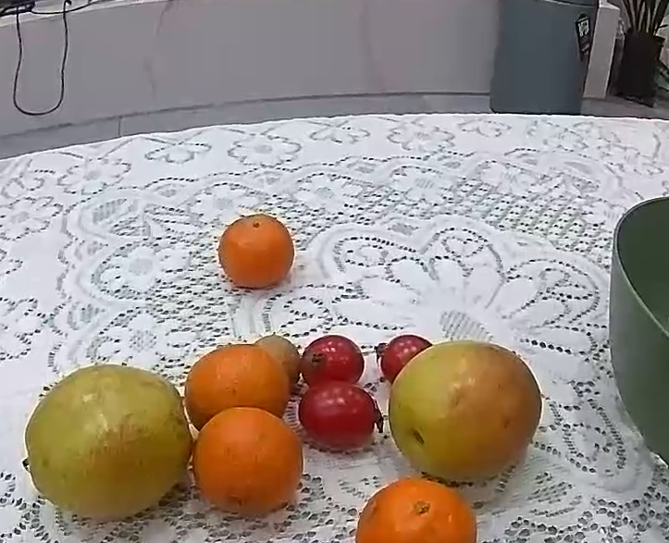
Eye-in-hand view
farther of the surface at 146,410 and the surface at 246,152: The surface at 246,152.
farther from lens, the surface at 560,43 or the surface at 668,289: The surface at 560,43.
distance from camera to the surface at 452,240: 46.4 cm.
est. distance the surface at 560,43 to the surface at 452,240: 136.8 cm.
